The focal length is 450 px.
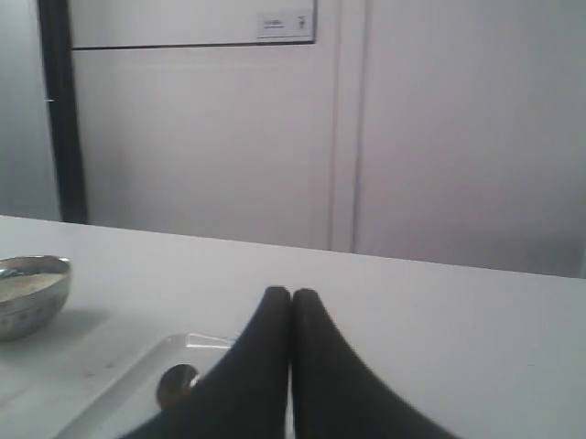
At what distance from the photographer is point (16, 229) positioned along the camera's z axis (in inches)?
40.88

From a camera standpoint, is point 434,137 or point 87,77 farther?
point 87,77

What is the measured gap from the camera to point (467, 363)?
46.9cm

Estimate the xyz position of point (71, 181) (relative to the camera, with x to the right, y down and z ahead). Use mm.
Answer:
(-681, -55, 1406)

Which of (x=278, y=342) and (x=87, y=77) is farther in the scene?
(x=87, y=77)

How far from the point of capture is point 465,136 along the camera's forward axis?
1.05 m

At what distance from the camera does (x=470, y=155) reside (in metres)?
1.05

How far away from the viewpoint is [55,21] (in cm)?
128.0

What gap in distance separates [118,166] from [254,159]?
0.45 m

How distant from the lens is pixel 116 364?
50.5 centimetres

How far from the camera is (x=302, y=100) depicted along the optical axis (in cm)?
114.6

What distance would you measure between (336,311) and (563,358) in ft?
0.83

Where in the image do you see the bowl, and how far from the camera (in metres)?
(28,306), 0.512 metres

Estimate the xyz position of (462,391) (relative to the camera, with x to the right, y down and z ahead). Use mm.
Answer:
(161, 181, 428)

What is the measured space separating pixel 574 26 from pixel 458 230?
492 millimetres

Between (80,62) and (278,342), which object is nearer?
(278,342)

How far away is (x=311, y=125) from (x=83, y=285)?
0.67 m

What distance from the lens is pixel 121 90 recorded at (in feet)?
4.25
